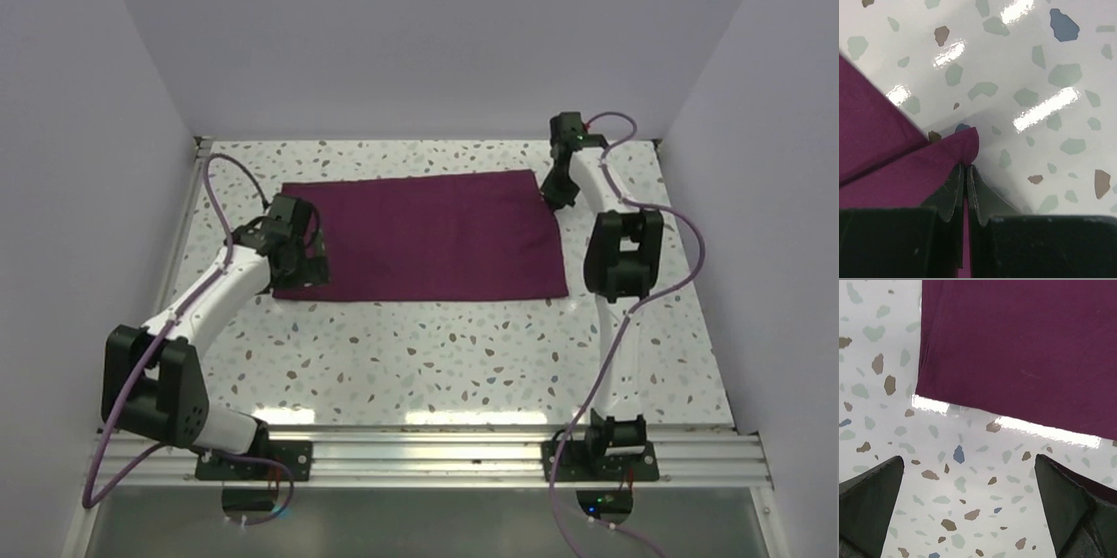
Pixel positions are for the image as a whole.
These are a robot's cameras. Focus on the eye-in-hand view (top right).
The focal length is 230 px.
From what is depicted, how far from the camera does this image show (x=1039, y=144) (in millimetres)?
162

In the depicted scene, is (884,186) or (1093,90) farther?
(884,186)

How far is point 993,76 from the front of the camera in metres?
0.143

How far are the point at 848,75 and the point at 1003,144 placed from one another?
11.1 centimetres

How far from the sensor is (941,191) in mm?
96

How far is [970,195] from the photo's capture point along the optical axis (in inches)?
3.66

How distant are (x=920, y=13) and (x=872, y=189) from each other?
0.128 metres

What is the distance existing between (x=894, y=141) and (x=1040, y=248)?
143 millimetres

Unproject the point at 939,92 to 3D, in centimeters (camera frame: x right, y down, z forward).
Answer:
(-2.5, -3.0, 14.7)

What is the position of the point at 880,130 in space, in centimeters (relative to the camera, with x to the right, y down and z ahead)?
(-6.7, -0.6, 15.3)

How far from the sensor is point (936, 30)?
0.434 feet

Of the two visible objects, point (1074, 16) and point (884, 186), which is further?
point (884, 186)

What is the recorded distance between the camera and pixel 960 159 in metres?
0.162

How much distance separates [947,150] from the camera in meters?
0.159

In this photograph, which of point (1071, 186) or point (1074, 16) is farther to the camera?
point (1071, 186)

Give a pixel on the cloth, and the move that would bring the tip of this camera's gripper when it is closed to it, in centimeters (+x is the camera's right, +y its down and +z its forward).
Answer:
[842, 139], offset (-8.8, -2.0, 0.7)

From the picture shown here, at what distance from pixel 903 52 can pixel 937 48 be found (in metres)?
0.021

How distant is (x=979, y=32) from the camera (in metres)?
0.133
